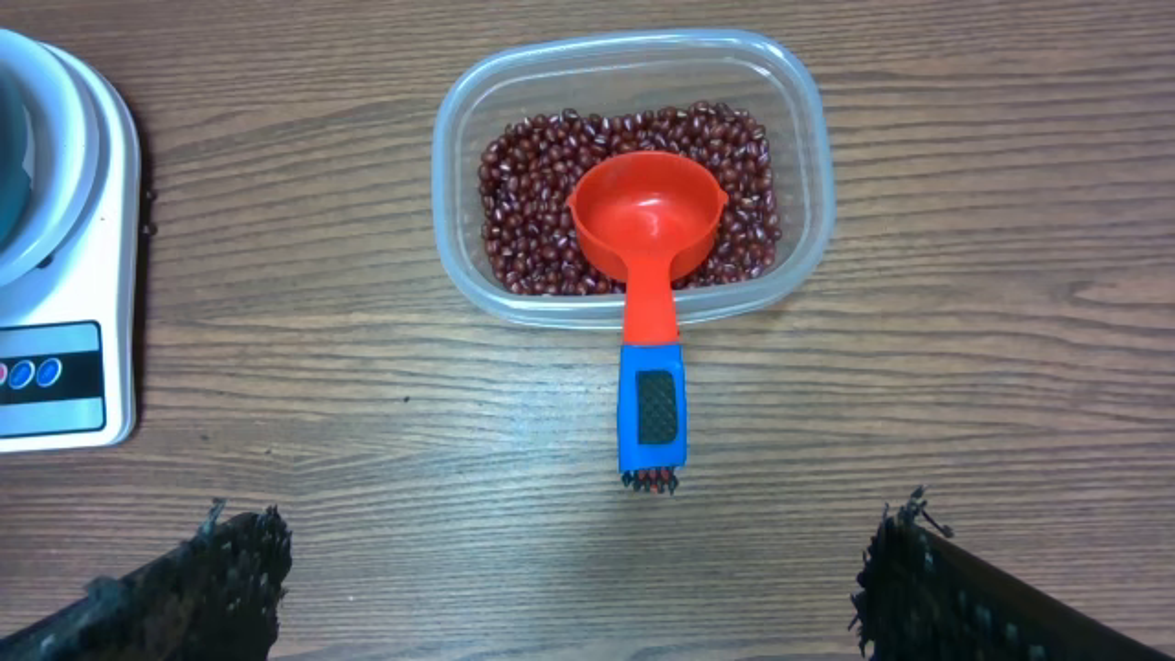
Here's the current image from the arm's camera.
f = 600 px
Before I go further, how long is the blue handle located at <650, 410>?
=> ~42 mm
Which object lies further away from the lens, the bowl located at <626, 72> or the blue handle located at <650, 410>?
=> the bowl
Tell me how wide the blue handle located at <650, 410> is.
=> ~23 mm
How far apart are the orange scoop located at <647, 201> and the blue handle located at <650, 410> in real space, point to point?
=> ~122 mm
